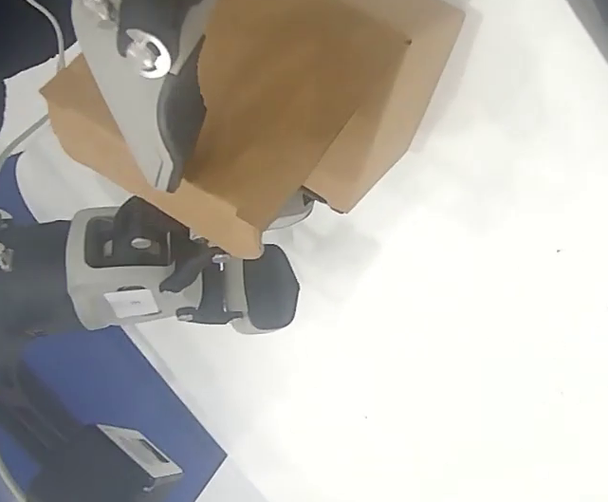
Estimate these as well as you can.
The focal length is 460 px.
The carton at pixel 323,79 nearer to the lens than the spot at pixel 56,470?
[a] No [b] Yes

[b] Yes

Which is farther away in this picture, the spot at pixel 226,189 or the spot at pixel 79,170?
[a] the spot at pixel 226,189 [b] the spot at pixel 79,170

[b] the spot at pixel 79,170

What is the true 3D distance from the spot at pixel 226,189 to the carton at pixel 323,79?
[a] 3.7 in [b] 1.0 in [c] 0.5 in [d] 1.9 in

[d] 1.9 in

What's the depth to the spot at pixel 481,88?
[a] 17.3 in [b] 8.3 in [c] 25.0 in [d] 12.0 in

[b] 8.3 in

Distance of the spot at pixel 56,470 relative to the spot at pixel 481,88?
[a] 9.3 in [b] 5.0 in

[a] 9.3 in

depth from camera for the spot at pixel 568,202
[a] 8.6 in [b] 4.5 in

[a] 8.6 in

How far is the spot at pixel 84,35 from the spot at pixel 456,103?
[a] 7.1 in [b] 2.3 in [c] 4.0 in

[a] 7.1 in

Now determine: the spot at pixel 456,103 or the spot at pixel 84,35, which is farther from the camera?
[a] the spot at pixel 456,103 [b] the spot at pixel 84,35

[a] the spot at pixel 456,103

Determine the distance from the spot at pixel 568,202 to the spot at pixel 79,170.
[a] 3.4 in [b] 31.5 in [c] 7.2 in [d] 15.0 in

[d] 15.0 in

